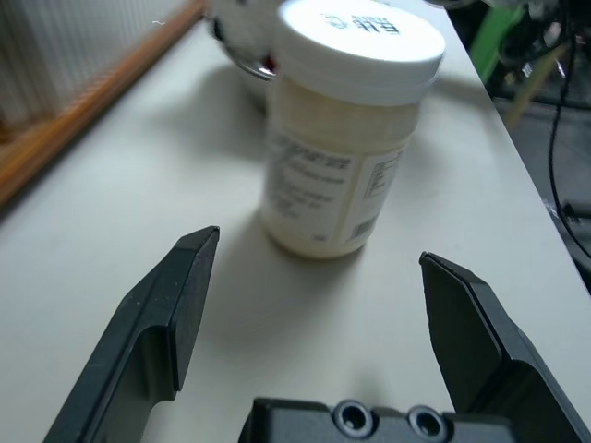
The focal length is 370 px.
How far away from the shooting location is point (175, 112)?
243 mm

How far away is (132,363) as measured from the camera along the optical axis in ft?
0.212

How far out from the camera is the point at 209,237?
103 millimetres

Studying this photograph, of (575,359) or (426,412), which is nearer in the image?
(426,412)

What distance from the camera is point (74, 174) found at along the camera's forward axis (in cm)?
19.3

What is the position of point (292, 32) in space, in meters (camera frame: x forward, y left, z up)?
(0.120, 0.001, 0.064)

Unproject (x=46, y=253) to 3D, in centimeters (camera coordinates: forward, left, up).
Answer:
(16.0, 11.0, -1.3)

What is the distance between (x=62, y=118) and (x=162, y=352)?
0.189 meters

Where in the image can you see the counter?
(139, 212)

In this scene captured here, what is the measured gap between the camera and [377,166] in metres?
0.138

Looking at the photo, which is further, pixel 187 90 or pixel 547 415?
pixel 187 90

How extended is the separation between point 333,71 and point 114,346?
0.099m

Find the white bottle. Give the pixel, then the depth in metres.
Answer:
(345, 137), 0.129 metres

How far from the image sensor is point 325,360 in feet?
0.463

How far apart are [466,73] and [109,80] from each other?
323mm

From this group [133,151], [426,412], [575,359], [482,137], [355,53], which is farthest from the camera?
[482,137]

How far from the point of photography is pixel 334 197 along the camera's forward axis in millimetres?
144

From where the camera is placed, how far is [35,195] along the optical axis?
18.1 cm

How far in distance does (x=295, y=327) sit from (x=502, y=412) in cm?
8.7
